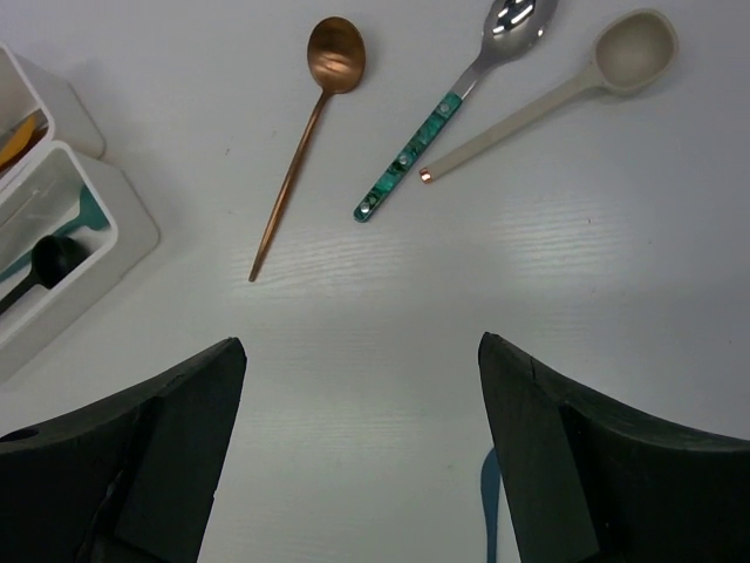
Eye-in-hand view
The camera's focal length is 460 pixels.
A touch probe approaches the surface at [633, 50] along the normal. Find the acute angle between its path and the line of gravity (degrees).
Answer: 14 degrees.
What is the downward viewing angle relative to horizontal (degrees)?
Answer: 75 degrees.
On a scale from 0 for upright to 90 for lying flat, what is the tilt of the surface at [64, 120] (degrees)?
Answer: 10 degrees.
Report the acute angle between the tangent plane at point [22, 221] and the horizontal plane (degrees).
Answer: 87 degrees.
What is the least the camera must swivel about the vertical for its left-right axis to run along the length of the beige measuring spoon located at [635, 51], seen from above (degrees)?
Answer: 34 degrees.
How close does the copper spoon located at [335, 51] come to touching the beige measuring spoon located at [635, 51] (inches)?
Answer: 3 inches.
